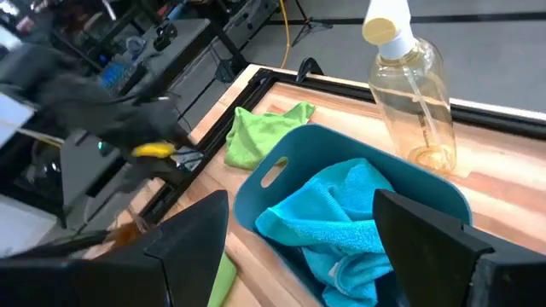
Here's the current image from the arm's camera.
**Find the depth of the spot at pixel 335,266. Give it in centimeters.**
32.1

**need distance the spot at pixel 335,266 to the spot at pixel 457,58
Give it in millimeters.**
1717

